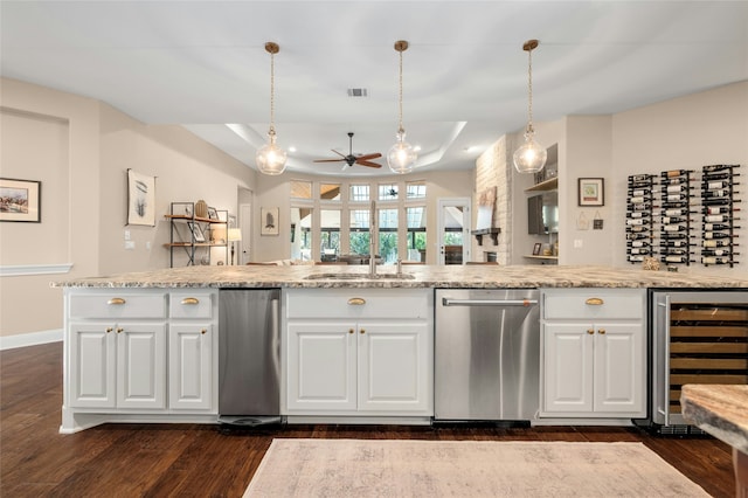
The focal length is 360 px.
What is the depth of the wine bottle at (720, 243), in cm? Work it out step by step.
Edge pixels: (702, 245), (736, 242)
True size ≈ 37.8 cm
Apparent size = √((736 - 702)² + (245 - 242)²) = 34 px
Distance = focal length · true size / apparent size = 360 · 37.8 / 34 = 400.2 cm
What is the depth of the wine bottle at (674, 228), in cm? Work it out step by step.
Edge pixels: (662, 227), (685, 227)
True size ≈ 28.0 cm
Apparent size = 685 - 662 = 23 px
Distance = focal length · true size / apparent size = 360 · 28.0 / 23 = 438.3 cm
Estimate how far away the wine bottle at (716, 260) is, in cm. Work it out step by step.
Edge pixels: (701, 260), (736, 261)
True size ≈ 39.1 cm
Apparent size = √((736 - 701)² + (261 - 260)²) = 35 px
Distance = focal length · true size / apparent size = 360 · 39.1 / 35 = 402.2 cm
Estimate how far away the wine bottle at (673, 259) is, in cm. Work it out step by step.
Edge pixels: (660, 258), (687, 259)
True size ≈ 31.7 cm
Apparent size = √((687 - 660)² + (259 - 258)²) = 27 px
Distance = focal length · true size / apparent size = 360 · 31.7 / 27 = 422.7 cm
